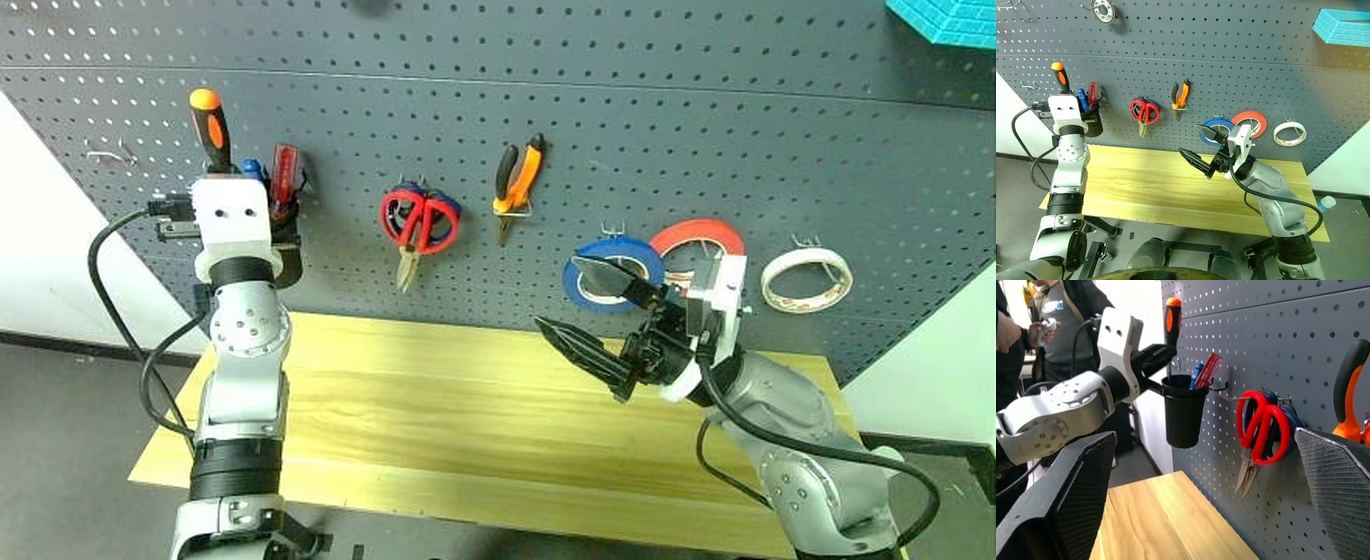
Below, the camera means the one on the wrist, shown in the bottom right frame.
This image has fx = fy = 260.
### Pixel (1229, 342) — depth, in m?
0.423 meters.

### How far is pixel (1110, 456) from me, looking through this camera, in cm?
9.6 centimeters.

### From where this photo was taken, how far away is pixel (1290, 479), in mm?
346 millimeters.

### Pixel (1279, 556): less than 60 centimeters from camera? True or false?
True.

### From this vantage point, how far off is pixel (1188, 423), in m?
0.453 meters.

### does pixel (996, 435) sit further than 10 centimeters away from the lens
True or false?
True.

